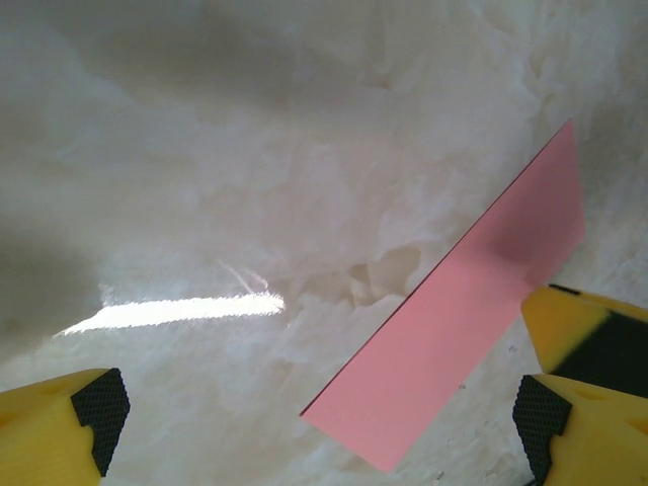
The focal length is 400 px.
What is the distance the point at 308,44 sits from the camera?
110mm

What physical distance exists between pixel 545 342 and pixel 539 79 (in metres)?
0.115

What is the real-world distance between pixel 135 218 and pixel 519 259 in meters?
0.207

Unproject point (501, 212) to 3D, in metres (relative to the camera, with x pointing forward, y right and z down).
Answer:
(0.198, 0.092, -0.017)

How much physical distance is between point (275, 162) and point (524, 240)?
16.7cm

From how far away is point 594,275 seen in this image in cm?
30.8

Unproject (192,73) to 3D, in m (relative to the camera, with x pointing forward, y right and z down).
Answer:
(0.097, -0.030, -0.042)

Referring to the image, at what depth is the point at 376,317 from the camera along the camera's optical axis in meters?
0.175

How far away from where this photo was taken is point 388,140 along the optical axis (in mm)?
139

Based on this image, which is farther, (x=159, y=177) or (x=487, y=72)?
(x=487, y=72)

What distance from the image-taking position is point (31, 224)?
0.298 feet

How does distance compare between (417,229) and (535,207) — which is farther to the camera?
(535,207)

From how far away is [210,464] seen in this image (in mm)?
154

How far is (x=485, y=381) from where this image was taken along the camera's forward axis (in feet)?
0.884

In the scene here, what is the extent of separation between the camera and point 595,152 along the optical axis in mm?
228

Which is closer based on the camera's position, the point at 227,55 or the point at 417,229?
the point at 227,55

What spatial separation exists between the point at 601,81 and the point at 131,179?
0.748ft
